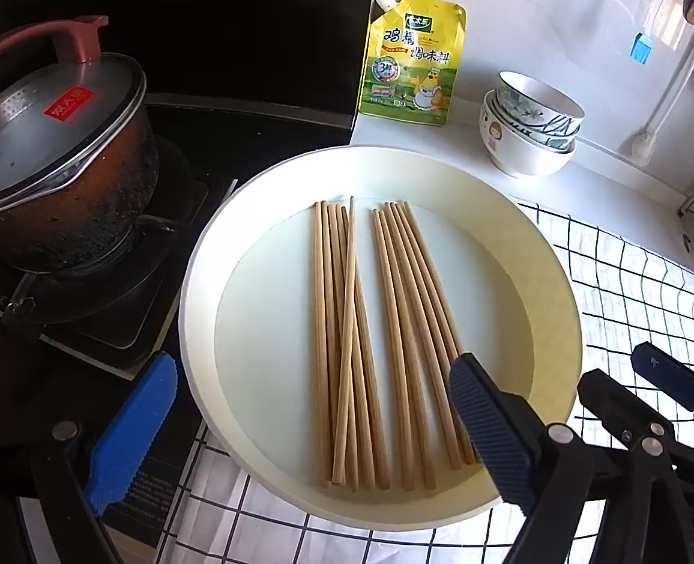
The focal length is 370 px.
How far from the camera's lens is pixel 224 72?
0.402 meters

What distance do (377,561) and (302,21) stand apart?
1.695 ft

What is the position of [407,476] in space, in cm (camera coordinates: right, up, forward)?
(4.4, -13.2, 22.4)

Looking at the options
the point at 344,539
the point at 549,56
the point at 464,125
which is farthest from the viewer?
the point at 464,125

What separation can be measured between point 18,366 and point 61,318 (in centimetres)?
9.1

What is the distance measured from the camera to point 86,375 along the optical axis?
0.244 m

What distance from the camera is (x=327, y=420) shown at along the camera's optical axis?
0.238 metres

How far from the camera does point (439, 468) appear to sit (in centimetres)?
23.2

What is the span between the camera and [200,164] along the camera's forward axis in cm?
37.9

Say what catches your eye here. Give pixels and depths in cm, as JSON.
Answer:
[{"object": "yellow pouch", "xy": [412, 62], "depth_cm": 41.5}, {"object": "lidded pot", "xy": [56, 176], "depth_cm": 16.0}, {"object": "chopsticks", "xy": [397, 338], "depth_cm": 27.5}, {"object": "wide cream tray", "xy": [563, 309], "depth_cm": 26.3}]

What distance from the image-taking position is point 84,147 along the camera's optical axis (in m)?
0.168

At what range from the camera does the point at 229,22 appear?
1.115 feet

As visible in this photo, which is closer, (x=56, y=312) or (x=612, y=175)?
(x=56, y=312)

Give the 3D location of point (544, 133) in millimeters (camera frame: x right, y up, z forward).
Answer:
(230, 163, 352)

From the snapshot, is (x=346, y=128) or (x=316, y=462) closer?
(x=316, y=462)

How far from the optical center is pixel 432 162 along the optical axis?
1.022 feet

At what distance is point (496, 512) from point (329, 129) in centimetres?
45.5

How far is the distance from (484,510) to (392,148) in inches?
11.23
